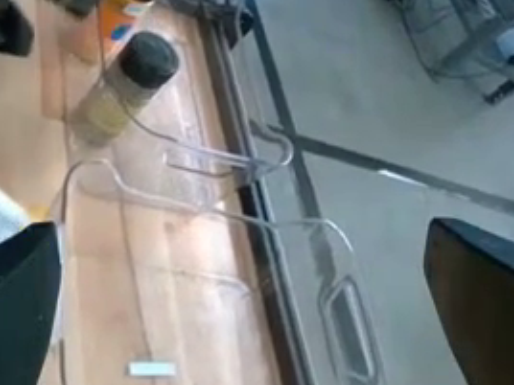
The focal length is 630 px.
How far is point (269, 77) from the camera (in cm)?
241.3
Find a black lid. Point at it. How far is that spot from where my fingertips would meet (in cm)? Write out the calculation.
Where the fingertips would meet: pixel (260, 255), depth ≈ 10.9 cm
Black lid: pixel (150, 60), depth ≈ 48.9 cm
Forward = object depth - fingertip depth = 48.9 - 10.9 = 38.0 cm
Right of the fingertips ≈ -4.9 cm
Down from the fingertips ≈ -8.8 cm
Distance = √(forward² + right² + down²) = √(38.0² + (-4.9)² + (-8.8)²) = 39.3 cm
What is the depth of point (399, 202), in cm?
244.4
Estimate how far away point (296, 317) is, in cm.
55.9
